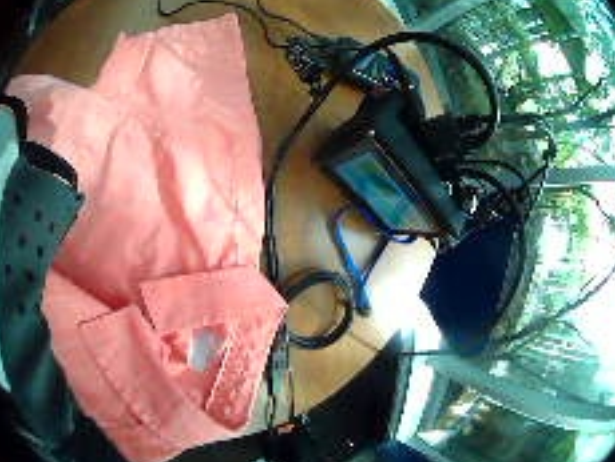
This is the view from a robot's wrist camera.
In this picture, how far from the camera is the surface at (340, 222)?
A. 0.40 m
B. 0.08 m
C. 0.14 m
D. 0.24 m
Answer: D
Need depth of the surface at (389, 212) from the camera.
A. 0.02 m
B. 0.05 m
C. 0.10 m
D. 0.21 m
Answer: D
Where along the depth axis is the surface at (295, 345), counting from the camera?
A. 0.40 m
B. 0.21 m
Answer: B
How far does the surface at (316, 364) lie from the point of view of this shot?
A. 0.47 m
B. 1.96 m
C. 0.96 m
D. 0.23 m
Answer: D
